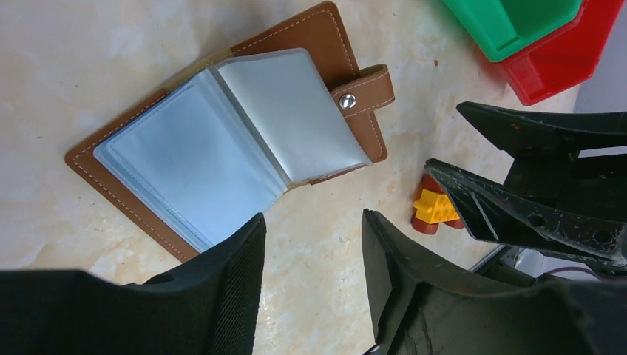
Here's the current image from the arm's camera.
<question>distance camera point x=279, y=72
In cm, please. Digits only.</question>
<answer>15.9</answer>
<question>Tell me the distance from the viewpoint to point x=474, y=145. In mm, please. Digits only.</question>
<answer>393</answer>
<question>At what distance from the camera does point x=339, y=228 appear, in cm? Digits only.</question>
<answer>28.4</answer>
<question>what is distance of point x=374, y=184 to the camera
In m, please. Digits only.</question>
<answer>0.296</answer>
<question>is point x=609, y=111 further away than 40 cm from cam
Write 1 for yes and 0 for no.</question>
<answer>1</answer>
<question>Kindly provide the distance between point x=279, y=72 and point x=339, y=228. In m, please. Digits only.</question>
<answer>0.163</answer>
